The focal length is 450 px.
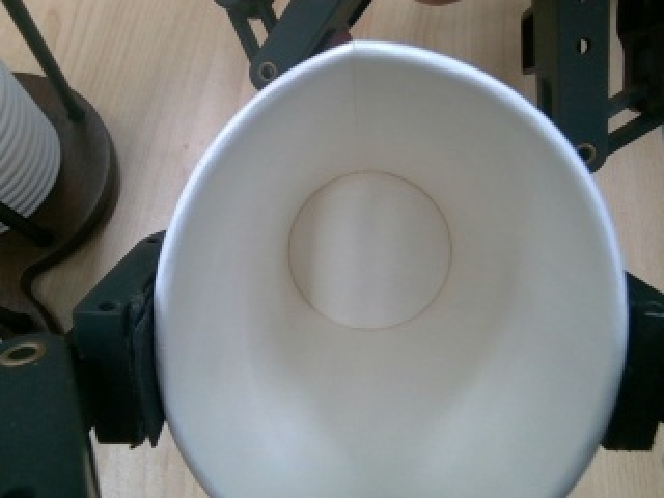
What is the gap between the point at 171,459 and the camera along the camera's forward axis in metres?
0.179

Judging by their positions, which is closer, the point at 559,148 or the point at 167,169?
the point at 559,148

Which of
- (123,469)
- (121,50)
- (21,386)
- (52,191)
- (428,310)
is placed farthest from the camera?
(121,50)

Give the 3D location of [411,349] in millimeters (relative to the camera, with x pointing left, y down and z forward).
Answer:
(-19, 25, 111)

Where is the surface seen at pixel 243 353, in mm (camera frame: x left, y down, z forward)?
(17, 21, 88)

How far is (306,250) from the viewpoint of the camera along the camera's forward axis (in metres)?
0.125

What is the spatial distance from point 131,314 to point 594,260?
0.228 ft

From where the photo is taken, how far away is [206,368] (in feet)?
0.255

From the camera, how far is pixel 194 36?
24.9 cm

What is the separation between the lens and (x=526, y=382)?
0.079 metres

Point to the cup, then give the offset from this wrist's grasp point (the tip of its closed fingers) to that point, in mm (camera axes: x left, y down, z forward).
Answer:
(376, 258), offset (-9, 1, 14)

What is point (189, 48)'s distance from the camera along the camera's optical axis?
0.807 feet

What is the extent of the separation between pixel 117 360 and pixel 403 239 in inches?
3.07

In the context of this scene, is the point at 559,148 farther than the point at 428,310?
No

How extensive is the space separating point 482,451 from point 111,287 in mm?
67

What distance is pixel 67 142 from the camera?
0.679 feet

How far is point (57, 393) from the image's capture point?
55 millimetres
